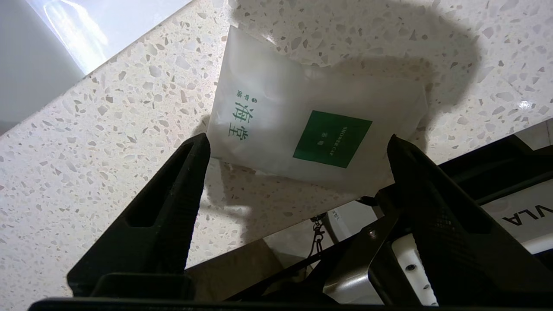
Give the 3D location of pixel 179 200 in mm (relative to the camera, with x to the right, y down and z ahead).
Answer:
(-34, 14, 96)

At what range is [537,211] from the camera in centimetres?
23.2

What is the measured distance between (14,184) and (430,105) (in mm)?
240

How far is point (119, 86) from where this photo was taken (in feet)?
0.456

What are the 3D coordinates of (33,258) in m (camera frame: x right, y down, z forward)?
(-0.172, 0.070, 0.196)

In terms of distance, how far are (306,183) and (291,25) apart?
0.081m

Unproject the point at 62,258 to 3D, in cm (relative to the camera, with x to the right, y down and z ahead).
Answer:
(-15.0, 7.0, 19.4)

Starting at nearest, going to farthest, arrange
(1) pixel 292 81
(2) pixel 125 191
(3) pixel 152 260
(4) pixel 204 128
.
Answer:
1. (3) pixel 152 260
2. (1) pixel 292 81
3. (4) pixel 204 128
4. (2) pixel 125 191

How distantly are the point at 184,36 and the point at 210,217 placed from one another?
0.102 metres

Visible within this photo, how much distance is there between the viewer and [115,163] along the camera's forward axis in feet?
0.521

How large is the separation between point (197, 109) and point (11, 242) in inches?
6.72

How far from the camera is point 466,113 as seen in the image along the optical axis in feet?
0.448

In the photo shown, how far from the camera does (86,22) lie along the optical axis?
248mm

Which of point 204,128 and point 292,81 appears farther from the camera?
point 204,128

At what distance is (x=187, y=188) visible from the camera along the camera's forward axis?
4.10 inches

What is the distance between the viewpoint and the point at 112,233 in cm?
7.8

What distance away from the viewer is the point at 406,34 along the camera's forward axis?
123mm

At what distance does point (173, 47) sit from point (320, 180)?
97 millimetres

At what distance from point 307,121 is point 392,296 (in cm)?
25.6

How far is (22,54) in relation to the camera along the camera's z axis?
212 mm

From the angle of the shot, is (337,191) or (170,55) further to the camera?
(337,191)

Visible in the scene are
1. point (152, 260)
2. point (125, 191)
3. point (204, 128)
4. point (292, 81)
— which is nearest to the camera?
point (152, 260)
